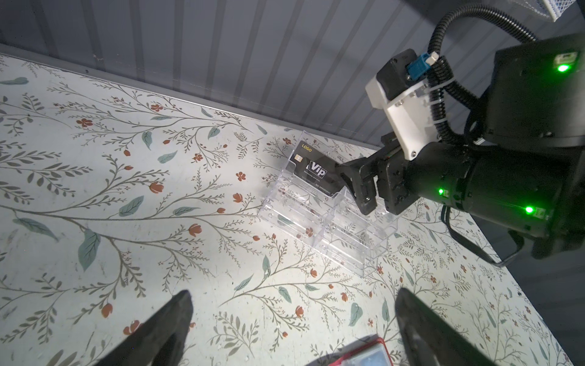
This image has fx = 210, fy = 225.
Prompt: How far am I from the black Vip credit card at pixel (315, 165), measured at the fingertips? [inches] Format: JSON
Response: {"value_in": 8.4}

